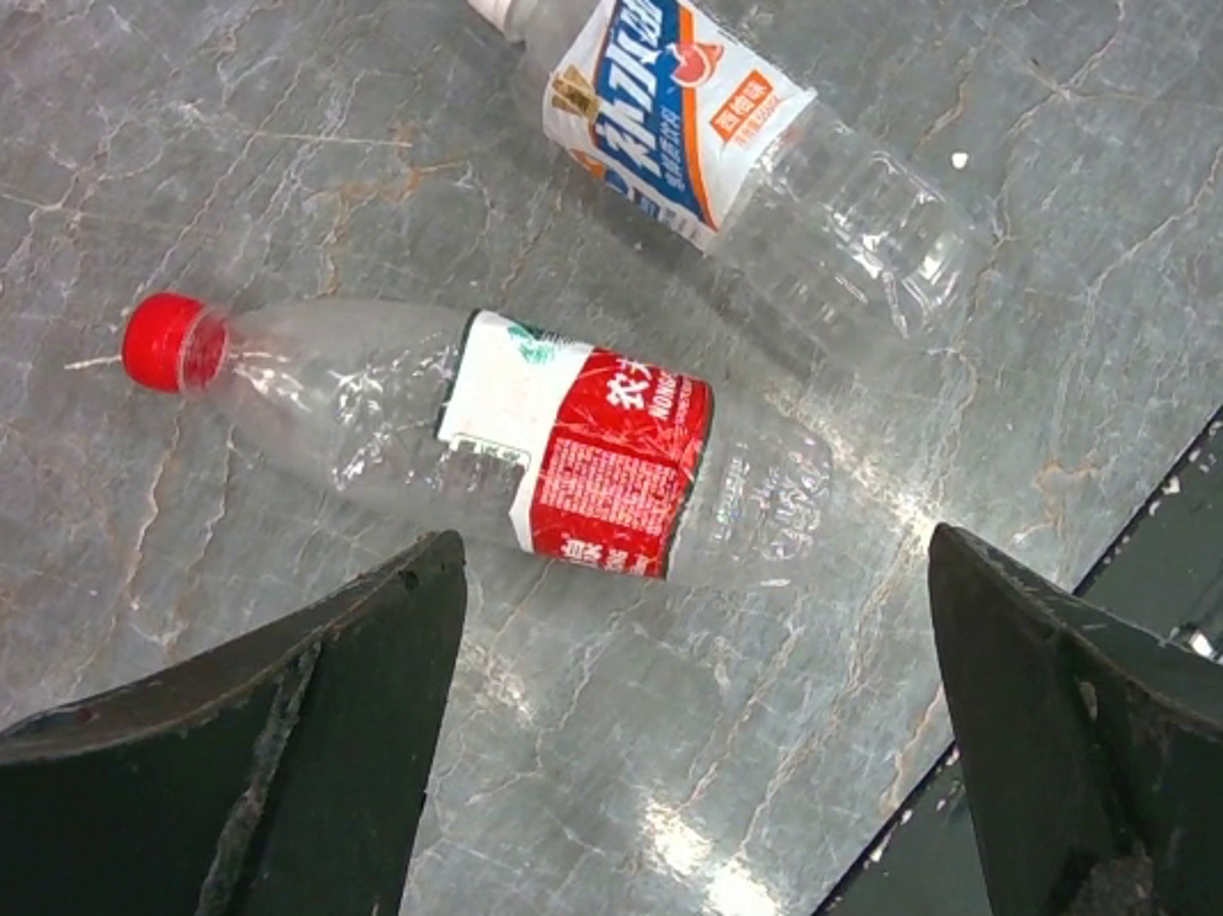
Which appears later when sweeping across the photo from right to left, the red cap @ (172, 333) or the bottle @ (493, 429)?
the red cap
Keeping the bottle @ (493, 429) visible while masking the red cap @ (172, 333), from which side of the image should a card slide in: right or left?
left
